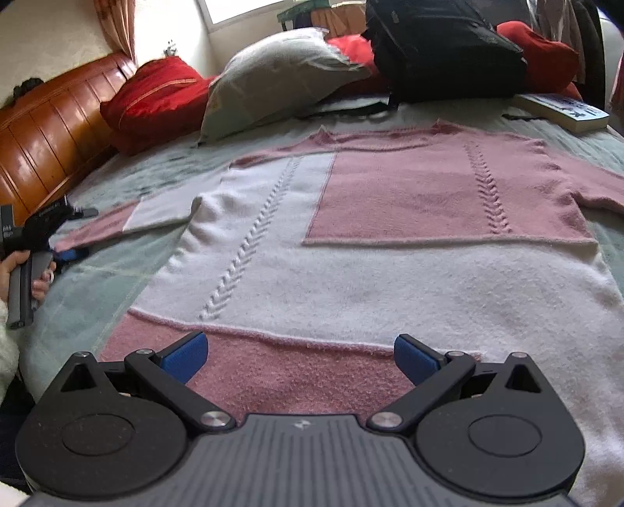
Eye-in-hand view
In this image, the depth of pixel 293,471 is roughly 4.3 cm.
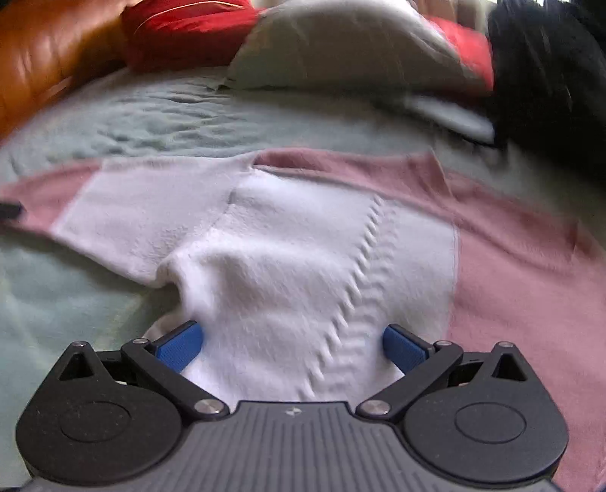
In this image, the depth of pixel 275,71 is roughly 40.0 cm.
